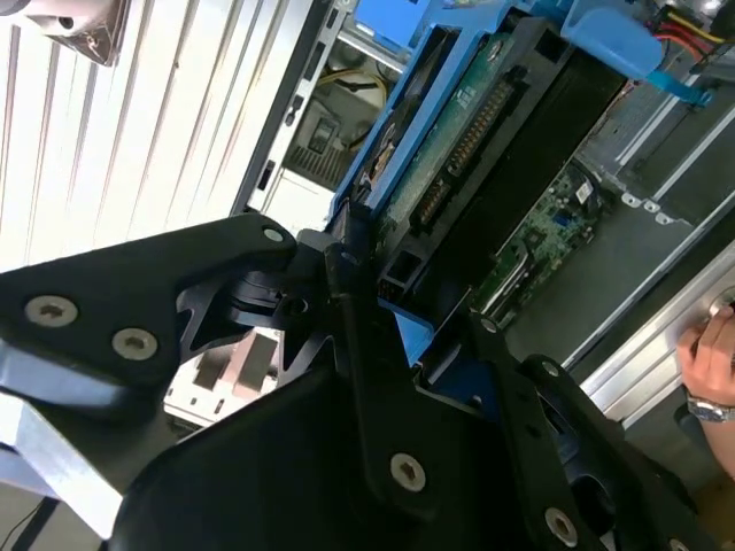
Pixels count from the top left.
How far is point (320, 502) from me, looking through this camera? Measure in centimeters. Approx. 6.4 centimeters.
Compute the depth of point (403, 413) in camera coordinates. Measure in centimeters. Approx. 7.7 centimeters.
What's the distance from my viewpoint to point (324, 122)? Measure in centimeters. Approx. 48.7 centimeters.
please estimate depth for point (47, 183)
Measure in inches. Approx. 21.7 inches.
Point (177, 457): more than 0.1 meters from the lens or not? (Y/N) N.
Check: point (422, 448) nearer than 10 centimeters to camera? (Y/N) Y.
